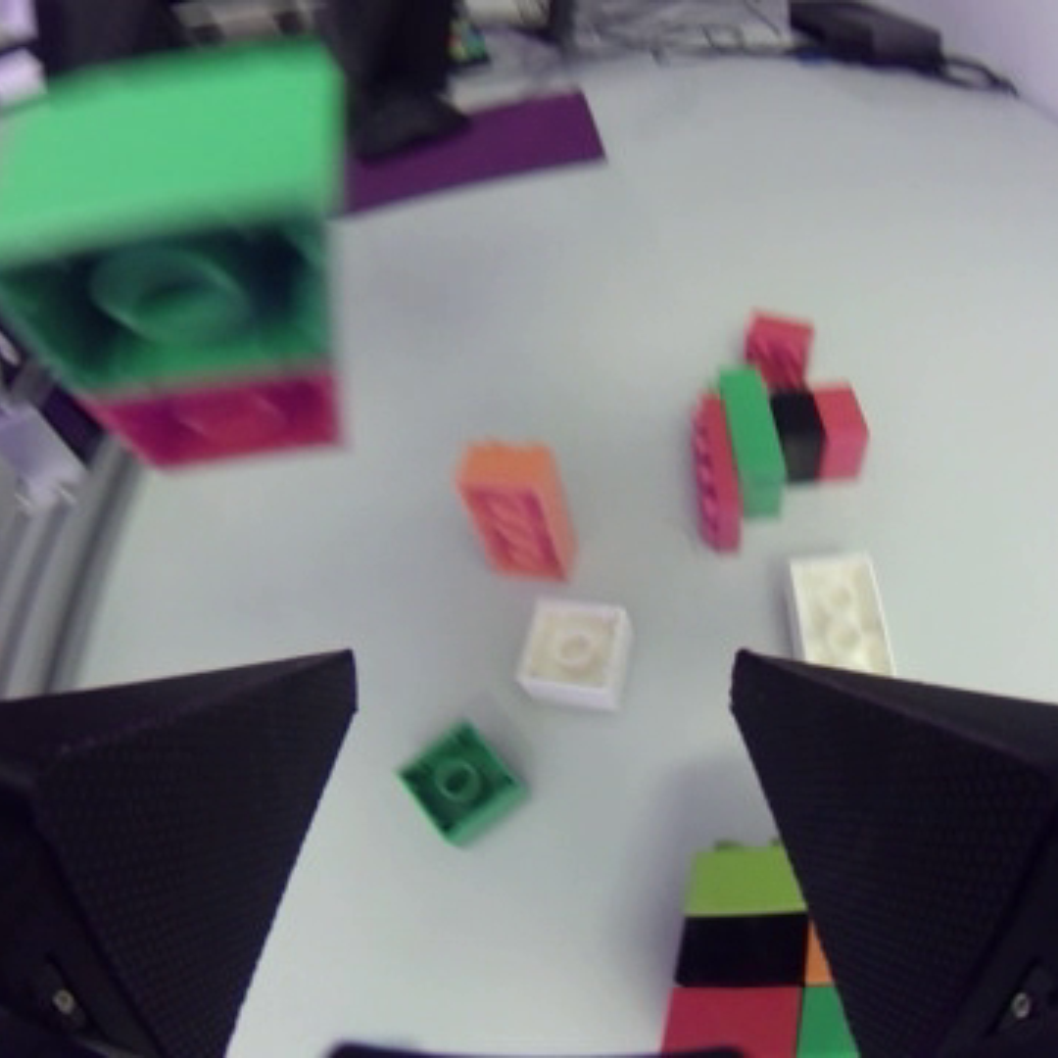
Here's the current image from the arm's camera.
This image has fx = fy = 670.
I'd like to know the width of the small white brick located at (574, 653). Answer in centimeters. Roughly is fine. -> 4 centimeters
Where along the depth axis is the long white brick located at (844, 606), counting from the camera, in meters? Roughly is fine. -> 0.22 meters
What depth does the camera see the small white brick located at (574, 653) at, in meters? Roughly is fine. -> 0.23 meters
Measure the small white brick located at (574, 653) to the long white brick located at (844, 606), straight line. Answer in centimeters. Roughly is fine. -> 10 centimeters
